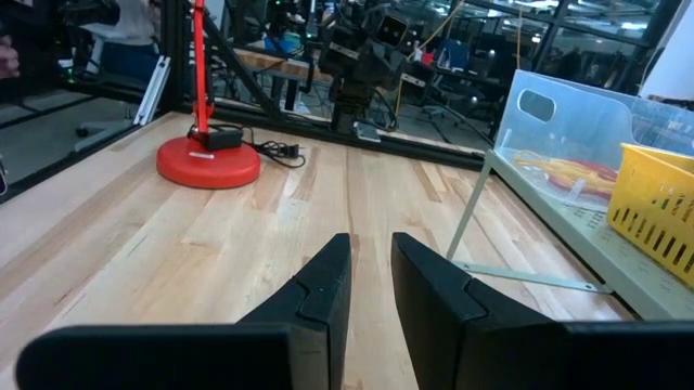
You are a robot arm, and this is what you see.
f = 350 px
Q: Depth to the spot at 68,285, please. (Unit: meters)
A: 0.295 meters
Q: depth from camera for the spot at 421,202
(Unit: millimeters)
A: 592 millimeters
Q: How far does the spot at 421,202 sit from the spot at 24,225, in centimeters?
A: 50.8 centimeters
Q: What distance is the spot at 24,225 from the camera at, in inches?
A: 13.6 inches
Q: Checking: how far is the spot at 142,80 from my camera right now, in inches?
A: 30.2 inches
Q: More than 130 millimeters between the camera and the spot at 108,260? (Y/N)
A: Y
